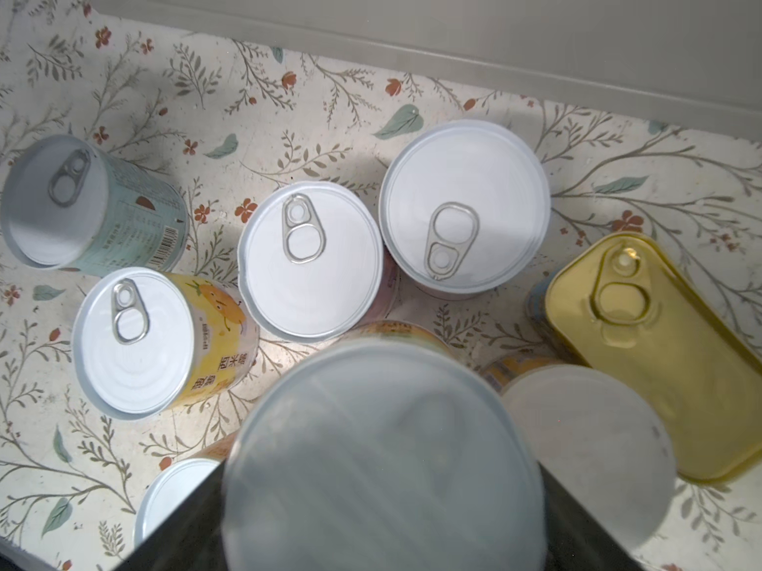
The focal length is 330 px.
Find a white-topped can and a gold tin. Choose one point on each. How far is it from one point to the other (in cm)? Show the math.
White-topped can: pixel (466, 191), depth ≈ 15.1 cm
Gold tin: pixel (621, 313), depth ≈ 14.6 cm
Difference in the image plane ≈ 8.5 cm
Depth difference = 15.1 - 14.6 = 0.5 cm
Distance = sqrt(difference in the image plane^2 + depth difference^2) = sqrt(8.5^2 + 0.5^2) = 8.5 cm
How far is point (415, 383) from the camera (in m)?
0.074
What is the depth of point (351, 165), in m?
0.226
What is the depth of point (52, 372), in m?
0.255
